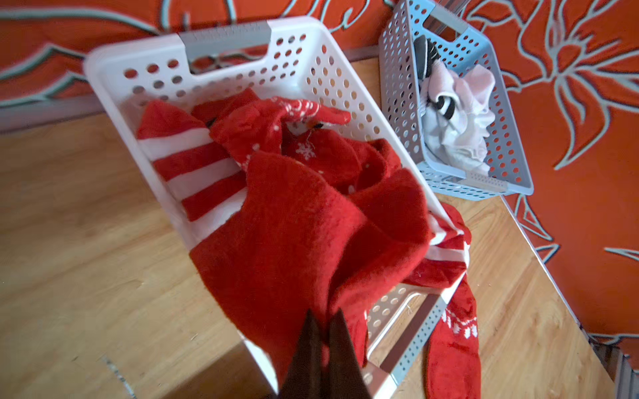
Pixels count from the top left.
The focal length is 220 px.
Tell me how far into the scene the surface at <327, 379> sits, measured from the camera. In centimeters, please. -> 6.8 cm
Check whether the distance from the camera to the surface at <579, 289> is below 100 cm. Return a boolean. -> True
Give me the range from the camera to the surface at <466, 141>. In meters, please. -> 0.298 m
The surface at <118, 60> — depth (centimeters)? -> 15.3 cm
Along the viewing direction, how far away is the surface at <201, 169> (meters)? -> 0.168 m
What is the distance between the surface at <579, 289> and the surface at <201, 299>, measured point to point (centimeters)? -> 71.2 cm
